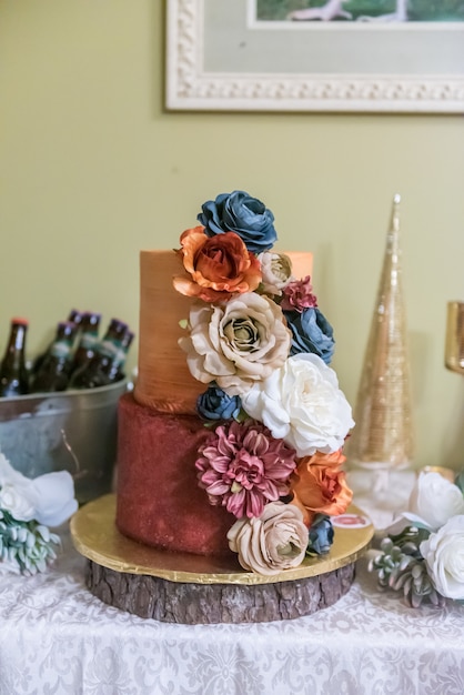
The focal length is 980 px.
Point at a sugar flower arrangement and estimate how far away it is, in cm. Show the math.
Position in the image: (263, 388)
Edge pixels: (227, 194), (293, 564)
Apparent size = √((293 − 227)² + (564 − 194)²) = 376 px
Physical size ≈ 32.8 cm
Depth = focal length × physical size / apparent size = 980 × 32.8 / 376 = 85.5 cm
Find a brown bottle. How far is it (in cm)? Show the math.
Position in the image: (57, 361)
Edge pixels: (44, 392), (71, 323)
Apparent size = √((71 − 44)² + (392 − 323)²) = 74 px
Physical size ≈ 9.1 cm
Depth = focal length × physical size / apparent size = 980 × 9.1 / 74 = 120.5 cm
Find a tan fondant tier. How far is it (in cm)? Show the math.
Position in the image: (165, 333)
Edge pixels: (145, 404), (181, 262)
Apparent size = √((181 − 145)² + (404 − 262)²) = 146 px
Physical size ≈ 13.7 cm
Depth = focal length × physical size / apparent size = 980 × 13.7 / 146 = 92.0 cm
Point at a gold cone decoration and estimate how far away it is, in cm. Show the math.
Position in the image: (385, 372)
Edge pixels: (379, 467), (396, 194)
Apparent size = √((396 − 379)² + (467 − 194)²) = 274 px
Physical size ≈ 32.3 cm
Depth = focal length × physical size / apparent size = 980 × 32.3 / 274 = 115.5 cm
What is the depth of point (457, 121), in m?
1.226
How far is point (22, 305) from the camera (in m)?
1.279
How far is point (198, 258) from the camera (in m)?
0.852
